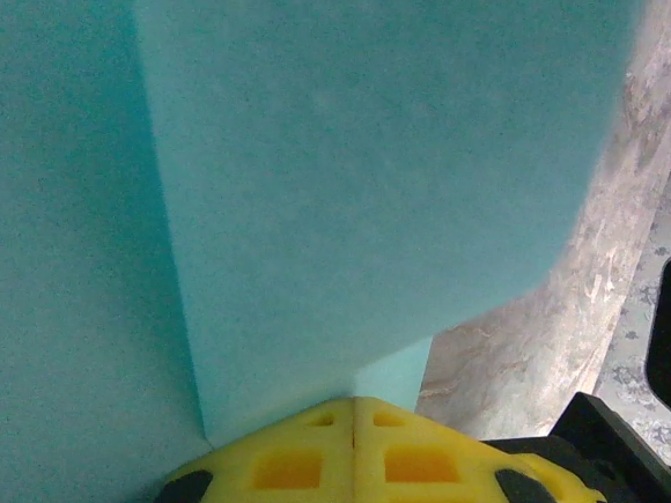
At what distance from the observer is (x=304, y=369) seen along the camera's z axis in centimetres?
7.7

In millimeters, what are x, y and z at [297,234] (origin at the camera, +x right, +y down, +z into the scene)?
(-5, -2, 65)

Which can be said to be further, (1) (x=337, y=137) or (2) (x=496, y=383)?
(2) (x=496, y=383)

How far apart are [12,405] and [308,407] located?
0.049m

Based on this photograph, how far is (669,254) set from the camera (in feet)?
1.786

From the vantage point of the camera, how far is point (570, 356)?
317 mm

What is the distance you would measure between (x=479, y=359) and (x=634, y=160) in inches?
7.97

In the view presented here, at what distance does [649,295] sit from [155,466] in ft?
2.160

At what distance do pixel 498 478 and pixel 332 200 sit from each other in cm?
4.4

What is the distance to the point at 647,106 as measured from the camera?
0.842 ft

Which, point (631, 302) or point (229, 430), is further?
point (631, 302)

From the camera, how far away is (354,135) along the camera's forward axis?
2.58 inches

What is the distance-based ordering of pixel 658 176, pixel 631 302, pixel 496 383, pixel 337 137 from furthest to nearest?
1. pixel 631 302
2. pixel 658 176
3. pixel 496 383
4. pixel 337 137

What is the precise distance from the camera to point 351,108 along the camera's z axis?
63mm

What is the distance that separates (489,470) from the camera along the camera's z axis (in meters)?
0.062

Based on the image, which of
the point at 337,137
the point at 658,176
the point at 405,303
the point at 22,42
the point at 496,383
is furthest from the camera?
the point at 658,176

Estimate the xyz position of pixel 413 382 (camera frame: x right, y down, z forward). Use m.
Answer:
(0.020, 0.033, 0.115)

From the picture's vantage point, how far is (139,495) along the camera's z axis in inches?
2.41

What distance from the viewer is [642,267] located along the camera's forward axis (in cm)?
56.5

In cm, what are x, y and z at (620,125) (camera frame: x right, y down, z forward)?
(14.0, -6.2, 21.8)

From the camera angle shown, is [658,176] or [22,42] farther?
[658,176]
